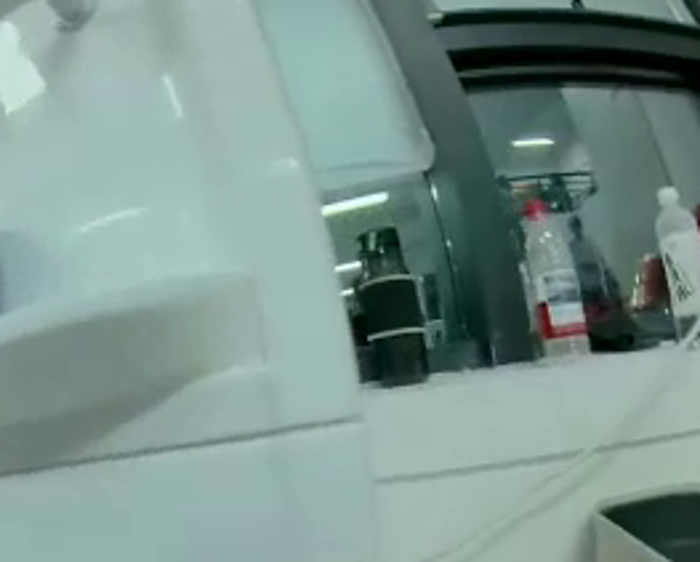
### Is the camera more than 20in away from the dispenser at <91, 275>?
no

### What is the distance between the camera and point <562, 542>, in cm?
approximately 42.1cm

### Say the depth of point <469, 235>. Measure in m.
approximately 0.760m

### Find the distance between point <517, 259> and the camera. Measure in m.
approximately 0.747m

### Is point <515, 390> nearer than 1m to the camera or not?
yes

